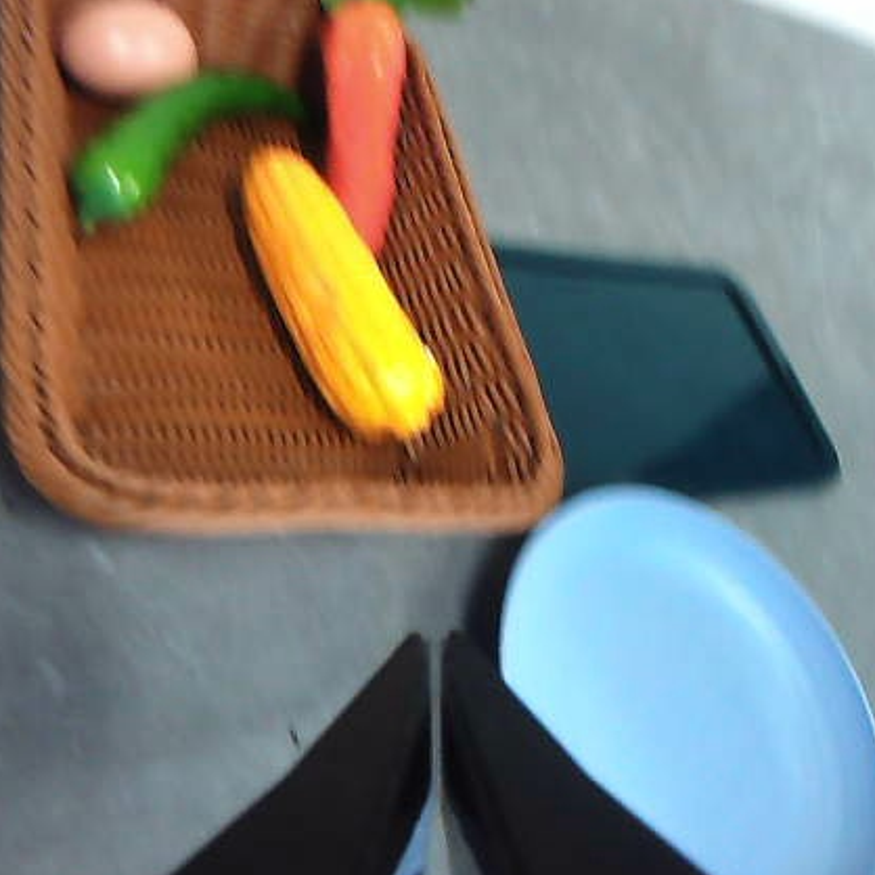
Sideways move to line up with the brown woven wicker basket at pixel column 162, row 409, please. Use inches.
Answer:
4.1 to the left
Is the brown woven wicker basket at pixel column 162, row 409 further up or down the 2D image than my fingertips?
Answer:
up
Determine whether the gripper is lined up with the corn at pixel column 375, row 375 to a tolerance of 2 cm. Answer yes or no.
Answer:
no
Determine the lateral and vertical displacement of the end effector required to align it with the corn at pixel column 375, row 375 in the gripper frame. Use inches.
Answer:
1.0 to the left; 1.4 down
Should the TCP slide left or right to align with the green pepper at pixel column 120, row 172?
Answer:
left
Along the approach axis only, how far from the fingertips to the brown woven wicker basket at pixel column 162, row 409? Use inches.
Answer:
9.0
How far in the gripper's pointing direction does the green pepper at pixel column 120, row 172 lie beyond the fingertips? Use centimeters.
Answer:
27.1
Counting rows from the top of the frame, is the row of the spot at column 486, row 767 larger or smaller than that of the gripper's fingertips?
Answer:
larger
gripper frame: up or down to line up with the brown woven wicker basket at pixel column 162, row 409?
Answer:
down
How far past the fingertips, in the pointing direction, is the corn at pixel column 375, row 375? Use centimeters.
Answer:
23.9
